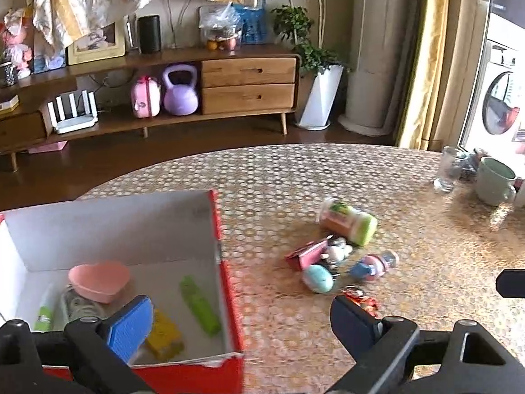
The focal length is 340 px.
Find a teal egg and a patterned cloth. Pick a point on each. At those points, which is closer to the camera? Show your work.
Teal egg: at (318, 278), depth: about 38.9 cm
Patterned cloth: at (335, 177), depth: about 60.8 cm
Compare the depths: 38.9 < 60.8
Answer: teal egg
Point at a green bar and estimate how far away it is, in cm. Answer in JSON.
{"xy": [199, 310], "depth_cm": 36.1}
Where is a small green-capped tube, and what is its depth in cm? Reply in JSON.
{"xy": [43, 315], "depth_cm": 33.2}
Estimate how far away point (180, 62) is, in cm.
149.7
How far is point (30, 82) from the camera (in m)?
1.403
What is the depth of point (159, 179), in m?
0.593
